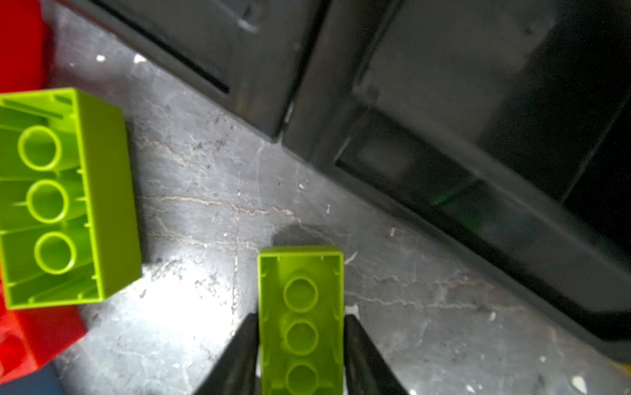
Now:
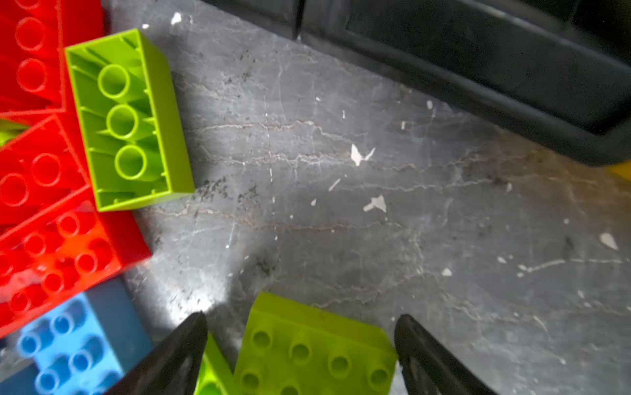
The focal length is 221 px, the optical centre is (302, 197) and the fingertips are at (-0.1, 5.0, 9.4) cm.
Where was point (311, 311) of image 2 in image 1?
out of view
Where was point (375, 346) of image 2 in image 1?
out of view
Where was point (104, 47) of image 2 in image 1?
[29, 102]
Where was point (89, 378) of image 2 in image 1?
out of view
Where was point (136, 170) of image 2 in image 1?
[62, 263]
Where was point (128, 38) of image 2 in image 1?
[61, 96]
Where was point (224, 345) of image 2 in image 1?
out of view
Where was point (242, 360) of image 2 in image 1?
out of view
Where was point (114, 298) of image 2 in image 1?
[33, 386]
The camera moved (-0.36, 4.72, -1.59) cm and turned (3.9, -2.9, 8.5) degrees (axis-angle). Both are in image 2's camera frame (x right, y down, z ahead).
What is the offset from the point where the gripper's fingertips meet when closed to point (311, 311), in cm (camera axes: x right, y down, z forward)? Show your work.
Same point in image 1: out of view, so can't triangulate
Depth by eye ≈ 10.5 cm
Right of the camera ≈ 0.4 cm
Down from the camera ≈ 5.1 cm
From the fingertips = (right, down, depth) − fingertips = (0.4, 5.1, 10.5) − (-0.1, 5.0, 9.4) = (0.5, 0.1, 1.1) cm
Between the fingers? maybe
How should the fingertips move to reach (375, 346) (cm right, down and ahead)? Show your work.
Same point in image 1: out of view, so can't triangulate
Depth by eye ≈ 9.1 cm
Right of the camera ≈ 3.0 cm
Down from the camera ≈ 5.7 cm
From the fingertips = (right, down, depth) − fingertips = (3.0, 5.7, 9.1) − (-0.1, 5.0, 9.4) = (3.1, 0.7, -0.3) cm
Between the fingers? maybe
